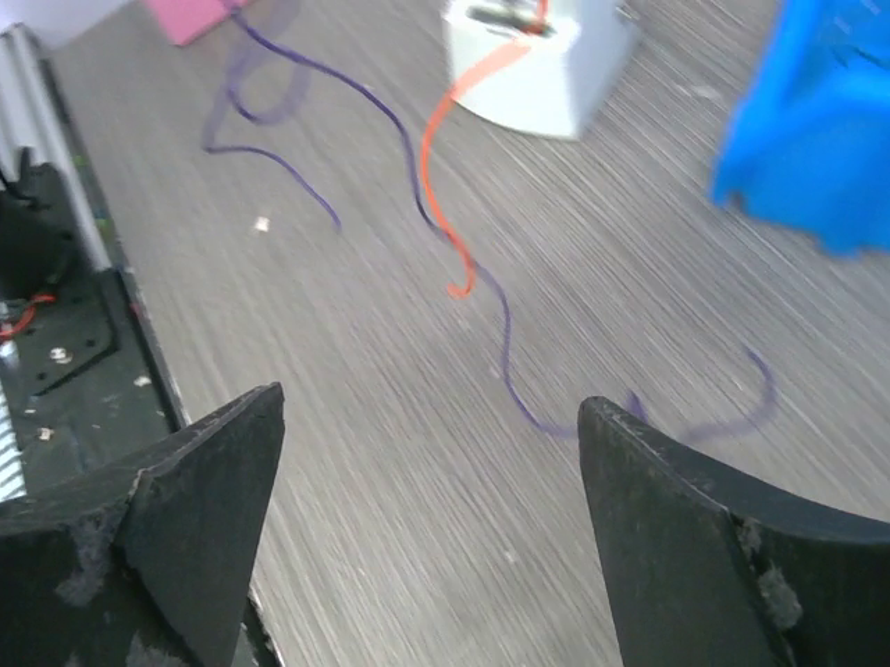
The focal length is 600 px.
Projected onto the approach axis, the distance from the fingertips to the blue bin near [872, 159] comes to 13 cm.
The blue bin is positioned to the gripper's right.
